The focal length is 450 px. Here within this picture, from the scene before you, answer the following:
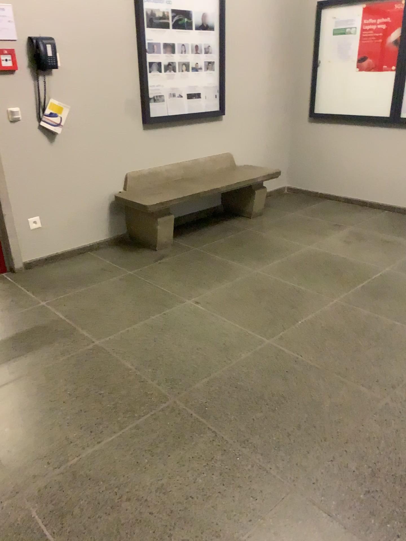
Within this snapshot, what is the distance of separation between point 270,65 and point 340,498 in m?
4.27

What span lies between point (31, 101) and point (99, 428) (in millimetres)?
2411

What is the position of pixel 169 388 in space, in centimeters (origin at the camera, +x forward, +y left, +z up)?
(215, 16, -59)

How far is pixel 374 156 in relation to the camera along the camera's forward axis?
460cm

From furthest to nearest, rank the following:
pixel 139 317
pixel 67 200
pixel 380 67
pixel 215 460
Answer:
pixel 380 67, pixel 67 200, pixel 139 317, pixel 215 460

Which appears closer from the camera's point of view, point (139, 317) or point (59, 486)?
point (59, 486)

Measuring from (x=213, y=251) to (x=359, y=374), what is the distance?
6.03 ft

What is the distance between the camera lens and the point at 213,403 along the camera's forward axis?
2047 millimetres

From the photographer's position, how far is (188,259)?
3.64 m

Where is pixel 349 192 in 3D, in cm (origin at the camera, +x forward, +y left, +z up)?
(494, -161, 79)

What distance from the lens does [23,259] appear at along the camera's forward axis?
3.46 metres

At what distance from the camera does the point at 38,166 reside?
3.37 m

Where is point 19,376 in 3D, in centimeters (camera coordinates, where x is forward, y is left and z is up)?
(225, 92, -56)

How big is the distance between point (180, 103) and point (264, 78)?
1.14 metres

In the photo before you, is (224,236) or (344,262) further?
(224,236)

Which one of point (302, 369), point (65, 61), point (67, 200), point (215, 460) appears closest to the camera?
point (215, 460)

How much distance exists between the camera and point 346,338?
2.53 m

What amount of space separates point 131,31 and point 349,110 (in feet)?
7.74

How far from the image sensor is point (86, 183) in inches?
146

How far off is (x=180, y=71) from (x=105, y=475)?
11.3ft

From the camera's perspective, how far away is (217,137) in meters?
4.55

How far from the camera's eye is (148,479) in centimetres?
166

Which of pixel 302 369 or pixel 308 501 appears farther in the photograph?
pixel 302 369
